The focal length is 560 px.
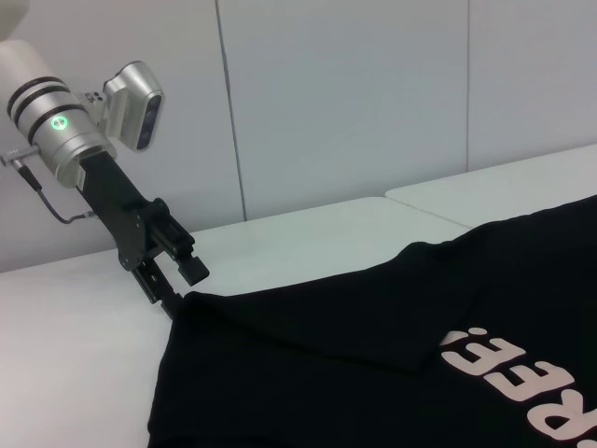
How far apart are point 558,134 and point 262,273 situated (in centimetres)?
66.9

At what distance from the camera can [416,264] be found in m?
0.566

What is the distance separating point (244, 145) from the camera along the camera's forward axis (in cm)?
78.4

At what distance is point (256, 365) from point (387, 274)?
0.182 metres

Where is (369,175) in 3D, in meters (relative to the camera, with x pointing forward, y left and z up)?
(0.876, -0.102, 0.078)

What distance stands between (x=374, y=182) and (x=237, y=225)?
236 millimetres

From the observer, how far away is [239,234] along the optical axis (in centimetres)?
73.8

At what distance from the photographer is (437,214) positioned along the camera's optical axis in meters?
0.742

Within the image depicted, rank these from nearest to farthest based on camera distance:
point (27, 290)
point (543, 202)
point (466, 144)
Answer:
point (27, 290)
point (543, 202)
point (466, 144)

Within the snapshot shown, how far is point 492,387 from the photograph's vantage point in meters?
0.370

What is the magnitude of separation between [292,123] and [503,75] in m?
0.370

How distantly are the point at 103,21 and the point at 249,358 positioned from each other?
1.527 feet

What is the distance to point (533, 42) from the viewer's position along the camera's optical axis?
922 mm

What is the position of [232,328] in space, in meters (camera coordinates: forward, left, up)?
(0.478, 0.060, -0.087)

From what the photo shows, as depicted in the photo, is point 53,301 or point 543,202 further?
point 543,202

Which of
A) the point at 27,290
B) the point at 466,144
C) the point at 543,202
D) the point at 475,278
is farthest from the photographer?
the point at 466,144

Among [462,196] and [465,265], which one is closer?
[465,265]

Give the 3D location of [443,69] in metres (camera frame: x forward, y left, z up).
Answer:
(0.872, -0.214, 0.239)

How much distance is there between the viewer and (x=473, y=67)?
893 mm

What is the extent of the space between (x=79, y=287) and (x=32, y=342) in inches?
4.67

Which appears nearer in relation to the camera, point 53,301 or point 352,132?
point 53,301

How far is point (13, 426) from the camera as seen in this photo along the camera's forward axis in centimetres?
38.3

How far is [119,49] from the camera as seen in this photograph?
692mm
